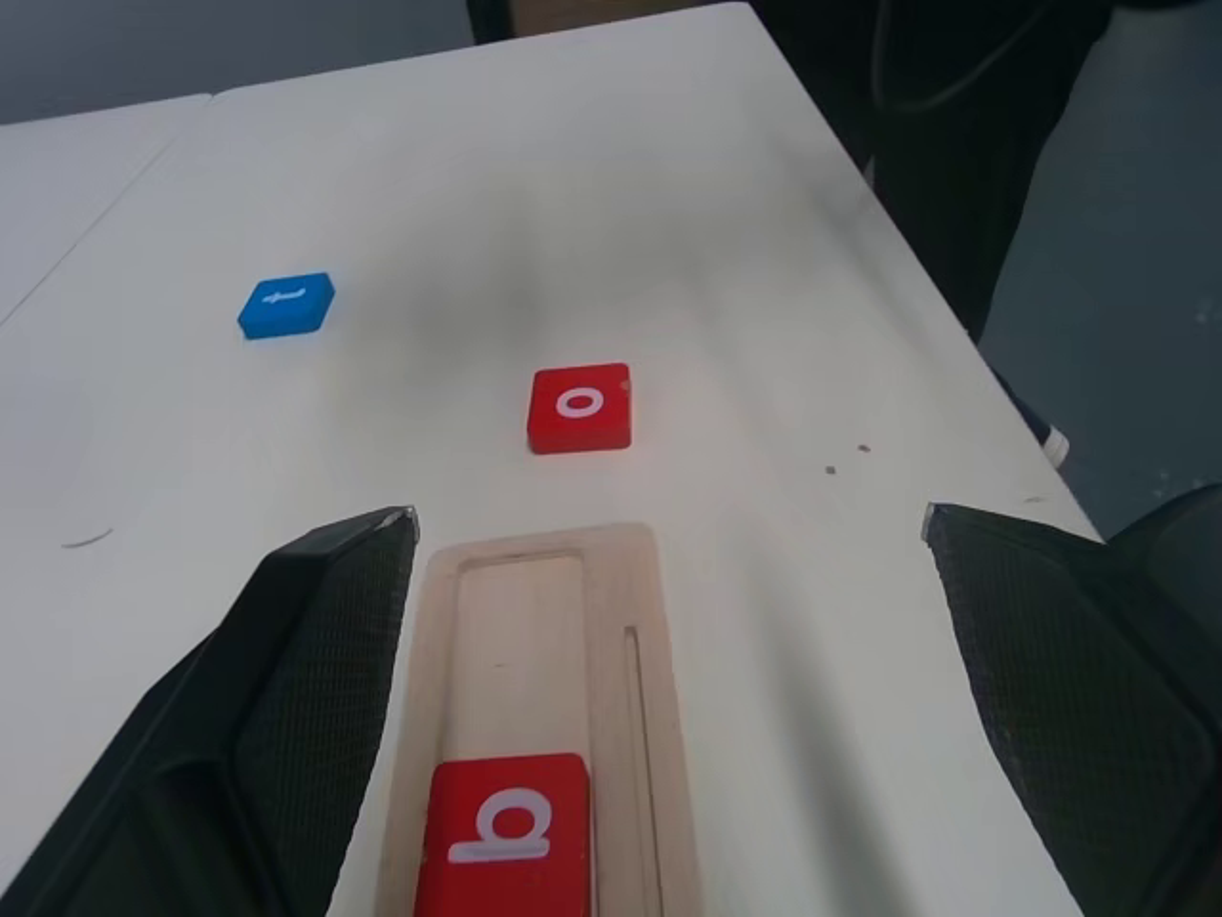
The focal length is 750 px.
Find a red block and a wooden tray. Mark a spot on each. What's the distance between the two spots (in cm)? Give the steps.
Red block: at (579, 402), depth ≈ 23.5 cm
Wooden tray: at (541, 640), depth ≈ 17.6 cm
Gap across the image ≈ 6.1 cm
Depth gap = 23.5 - 17.6 = 5.9 cm
Distance = √(gap across the image² + depth gap²) = √(6.1² + 5.9²) = 8.5 cm
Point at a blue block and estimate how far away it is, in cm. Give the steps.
Pixel: (281, 306)
Edges: (242, 312), (331, 301)
Size in the image = √((331 - 242)² + (312 - 301)²) = 90 px
Physical size ≈ 3.6 cm
Distance = focal length · physical size / size in the image = 750 · 3.6 / 90 = 30.0 cm
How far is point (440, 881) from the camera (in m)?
0.134
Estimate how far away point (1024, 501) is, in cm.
19.4
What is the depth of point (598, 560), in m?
0.191
